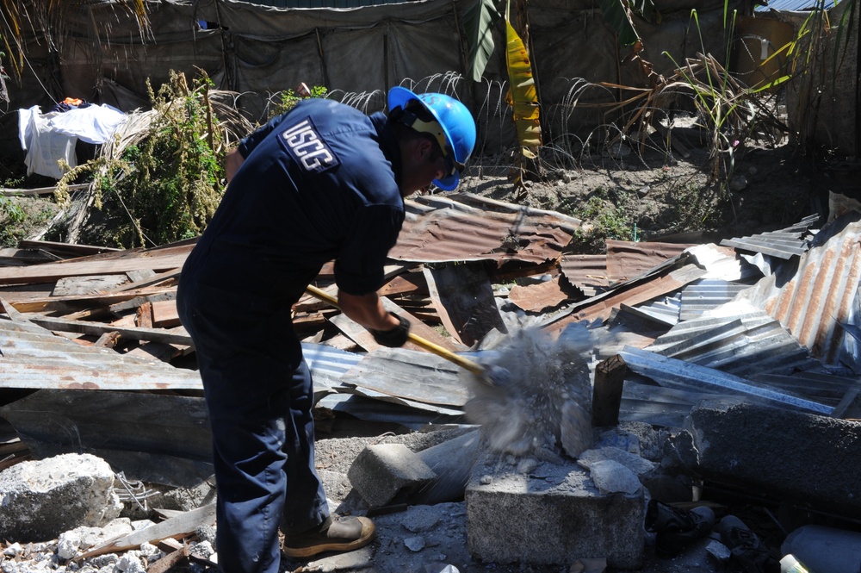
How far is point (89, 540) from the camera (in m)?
3.584
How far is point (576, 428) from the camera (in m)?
3.303
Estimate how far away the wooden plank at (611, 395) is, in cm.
350.6
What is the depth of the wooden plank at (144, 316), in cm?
593.0
